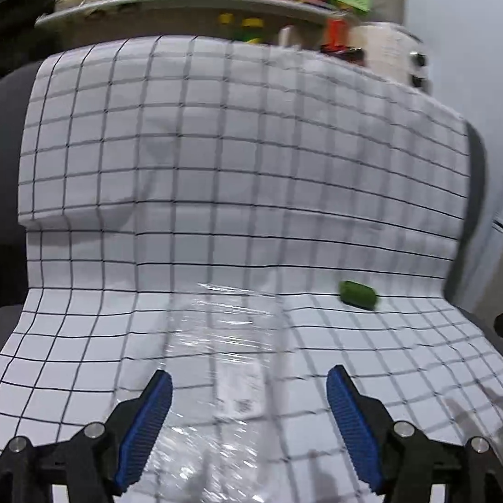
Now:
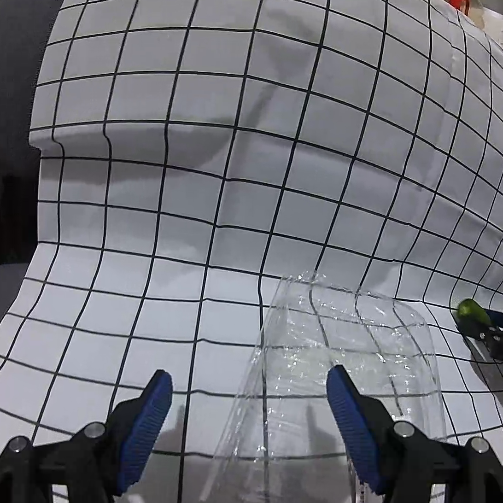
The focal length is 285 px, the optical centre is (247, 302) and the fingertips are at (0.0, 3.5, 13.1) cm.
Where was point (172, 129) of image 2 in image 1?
[101, 209]
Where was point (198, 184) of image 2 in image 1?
[122, 240]
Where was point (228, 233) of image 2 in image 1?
[145, 268]
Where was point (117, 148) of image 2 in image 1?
[73, 222]
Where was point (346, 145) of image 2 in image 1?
[208, 195]
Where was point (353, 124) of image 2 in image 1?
[210, 180]
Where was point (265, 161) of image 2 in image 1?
[158, 218]
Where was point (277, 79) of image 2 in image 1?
[155, 165]
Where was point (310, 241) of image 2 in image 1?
[199, 264]
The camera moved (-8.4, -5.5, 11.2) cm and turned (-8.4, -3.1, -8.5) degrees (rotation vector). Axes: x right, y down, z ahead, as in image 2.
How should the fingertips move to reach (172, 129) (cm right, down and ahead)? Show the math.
Match in image 1: (101, 209)
Lens distortion: too large to triangulate
Estimated depth ≈ 17.4 cm
Right of the camera ≈ -5.5 cm
Down from the camera ≈ -12.6 cm
From the fingertips = (right, down, depth) − fingertips = (-5.5, -12.6, 17.4) − (0.0, 3.5, 13.1) = (-5.5, -16.1, 4.3) cm
Is that point where the fingertips would close? no
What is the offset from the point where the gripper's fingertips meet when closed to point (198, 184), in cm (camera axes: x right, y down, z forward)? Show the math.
Match in image 1: (122, 240)
Lens distortion: too large to triangulate
Estimated depth ≈ 20.5 cm
Right of the camera ≈ -3.8 cm
Down from the camera ≈ -9.1 cm
From the fingertips = (right, down, depth) − fingertips = (-3.8, -9.1, 20.5) − (0.0, 3.5, 13.1) = (-3.8, -12.6, 7.4) cm
Is that point where the fingertips would close? no
